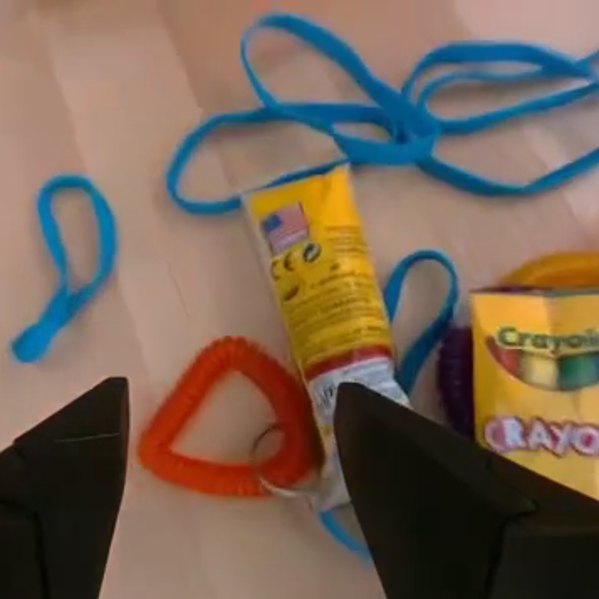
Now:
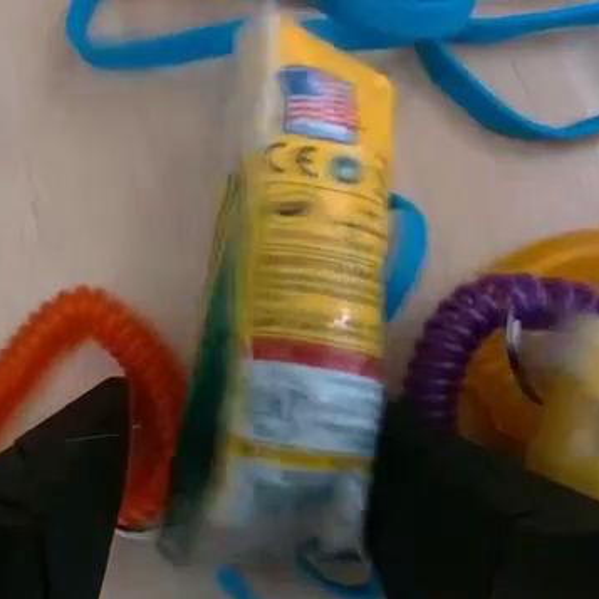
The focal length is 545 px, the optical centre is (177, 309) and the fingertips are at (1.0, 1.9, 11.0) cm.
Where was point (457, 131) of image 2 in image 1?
[458, 199]
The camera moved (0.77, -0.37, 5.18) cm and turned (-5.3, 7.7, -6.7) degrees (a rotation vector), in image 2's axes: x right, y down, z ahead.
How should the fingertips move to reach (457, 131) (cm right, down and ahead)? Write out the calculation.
Match in image 1: (458, 199)
Lens distortion: small
Corrected for the turn = (458, 199) rotated by (5.3, -7.7, 6.7) degrees = (388, 182)
Disparity in x = 388 − 457 = -69 px
Pixels from centre = 388 − 177 = 211 px
Depth = (focal length × move right − pixels from centre × move ahead) ÷ disparity = (545 × 0.77 − 211 × 5.18) ÷ (-69) = (419.65 − 1092.98) ÷ (-69) = -673.33 ÷ (-69) = 9.8 cm
Right of the camera = (x − centre x) × depth ÷ focal length = (457 − 177) × 9.8 ÷ 545 = 5.0 cm
Down from the camera = (y − centre y) × depth ÷ focal length = (131 − 309) × 9.8 ÷ 545 = -3.2 cm
Offset = (right, down, depth) − fingertips = (5.0, -3.2, 9.8) − (1.0, 1.9, 11.0) = (4.0, -5.1, -1.2) cm
Would the fingertips close on that exact spot? no
